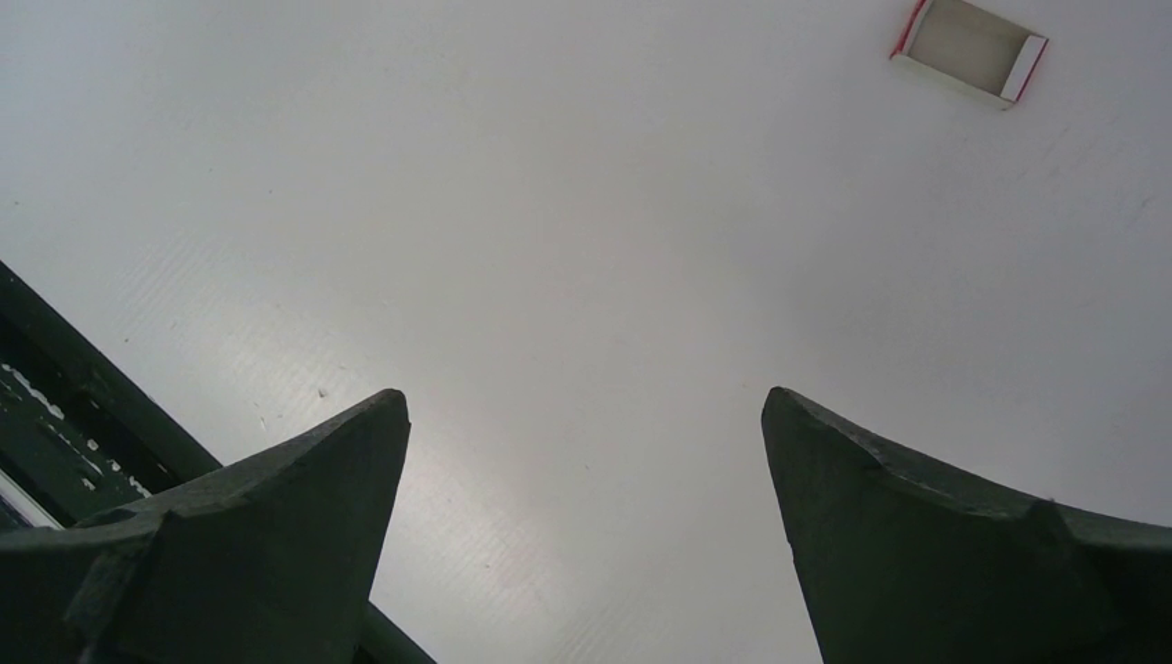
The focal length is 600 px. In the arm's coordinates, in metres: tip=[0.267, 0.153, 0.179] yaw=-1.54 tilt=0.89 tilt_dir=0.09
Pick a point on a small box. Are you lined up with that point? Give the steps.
Small box: at (962, 44)
Spot straight below the gripper: (610, 364)
Error right in the image ≈ 0.188 m
Error up in the image ≈ 0.168 m
Image right, in the arm's axes = (cos(yaw), sin(yaw)) = (cos(-1.54), sin(-1.54)) = (0.031, -1.000)
Image up, in the arm's axes = (-sin(yaw), cos(yaw)) = (1.000, 0.031)
Move = error right × image right + error up × image up = 0.188 × (0.031, -1.000) + 0.168 × (1.000, 0.031) = (0.174, -0.183) m
Target = tip + move = (0.267, 0.153) + (0.174, -0.183) = (0.441, -0.030) m
Distance to move = √(0.174² + (-0.183)²) = 0.253 m
Lined up (within 0.02 m)? 0.253 ≥ 0.02, so no
